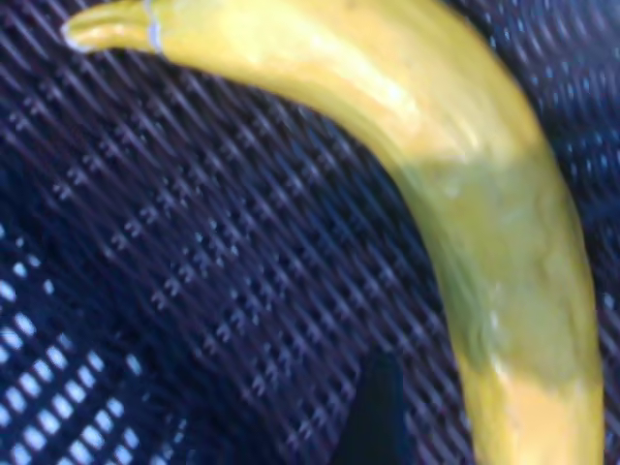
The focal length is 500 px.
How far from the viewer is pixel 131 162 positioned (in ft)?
0.65

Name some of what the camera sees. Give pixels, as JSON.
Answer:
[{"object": "weave", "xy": [194, 243]}, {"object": "banana", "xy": [466, 193]}]

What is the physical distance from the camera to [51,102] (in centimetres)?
19.1

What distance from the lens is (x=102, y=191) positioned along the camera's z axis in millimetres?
197

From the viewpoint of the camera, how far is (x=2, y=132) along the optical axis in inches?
7.48

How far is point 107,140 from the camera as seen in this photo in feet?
0.64

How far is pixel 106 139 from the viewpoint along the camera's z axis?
0.641ft
